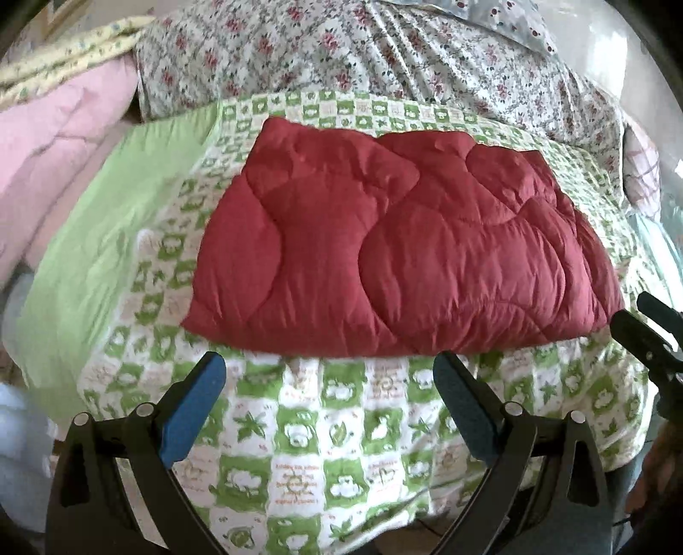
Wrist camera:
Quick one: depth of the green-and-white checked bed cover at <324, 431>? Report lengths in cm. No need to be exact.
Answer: About 20cm from the camera.
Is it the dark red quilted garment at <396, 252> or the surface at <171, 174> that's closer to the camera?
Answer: The nearer one is the dark red quilted garment at <396, 252>.
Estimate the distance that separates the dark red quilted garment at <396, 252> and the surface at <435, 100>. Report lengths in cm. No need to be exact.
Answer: roughly 59cm
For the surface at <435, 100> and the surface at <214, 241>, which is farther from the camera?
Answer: The surface at <435, 100> sits farther back.
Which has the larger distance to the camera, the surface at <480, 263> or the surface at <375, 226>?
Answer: The surface at <375, 226>, I'd say.
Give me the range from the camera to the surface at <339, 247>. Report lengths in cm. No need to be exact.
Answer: That's 20cm.
